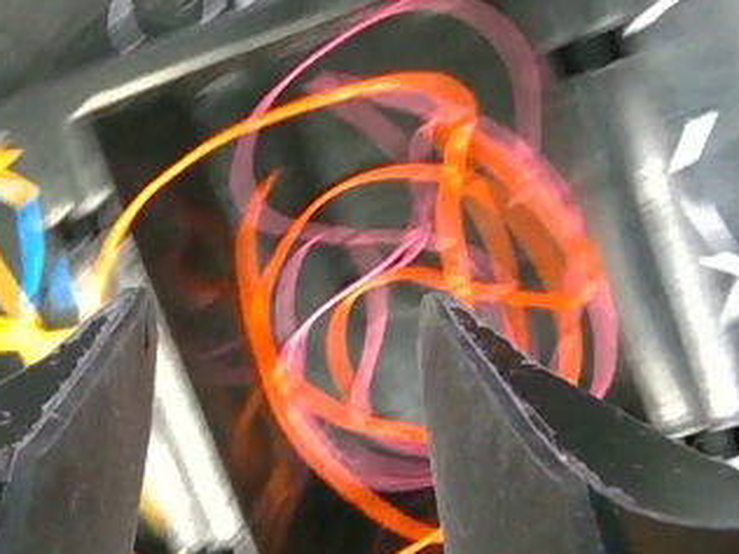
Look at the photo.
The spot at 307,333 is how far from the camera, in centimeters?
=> The spot at 307,333 sits about 29.6 cm away.
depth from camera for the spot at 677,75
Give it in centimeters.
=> Approximately 26.0 cm.
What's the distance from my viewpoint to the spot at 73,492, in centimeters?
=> I'd say 9.4 cm.
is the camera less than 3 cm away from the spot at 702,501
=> no
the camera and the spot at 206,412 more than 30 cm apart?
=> no
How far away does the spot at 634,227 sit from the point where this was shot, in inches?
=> About 7.7 in from the camera.
